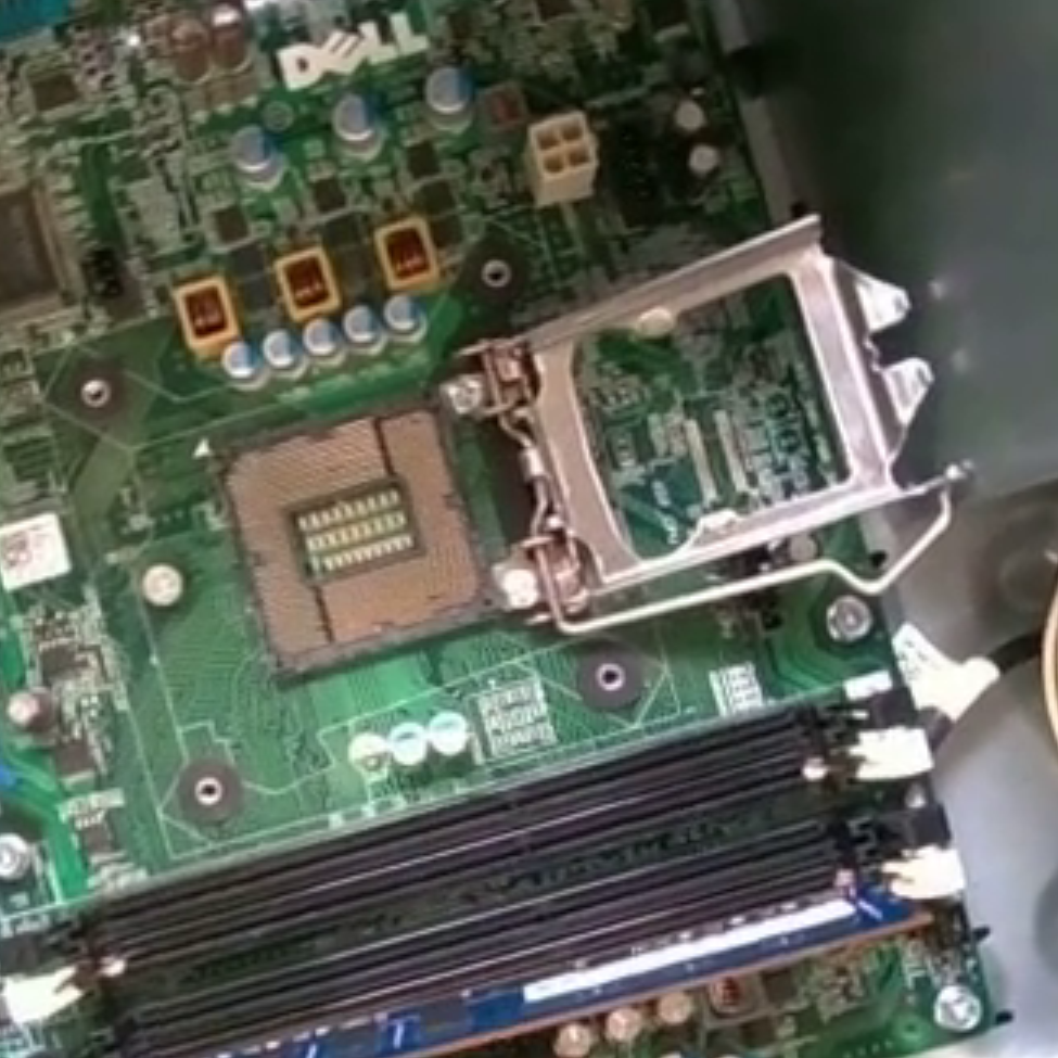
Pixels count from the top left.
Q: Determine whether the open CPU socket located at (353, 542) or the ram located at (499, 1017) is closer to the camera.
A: ram
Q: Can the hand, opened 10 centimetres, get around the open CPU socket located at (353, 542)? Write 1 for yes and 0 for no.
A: 1
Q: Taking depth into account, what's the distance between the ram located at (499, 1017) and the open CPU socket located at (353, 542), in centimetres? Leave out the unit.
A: 8.7
